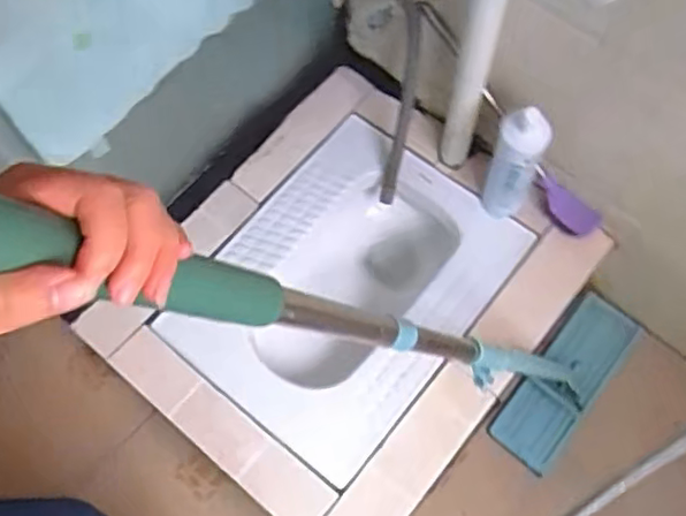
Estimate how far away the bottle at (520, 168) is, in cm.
114.1
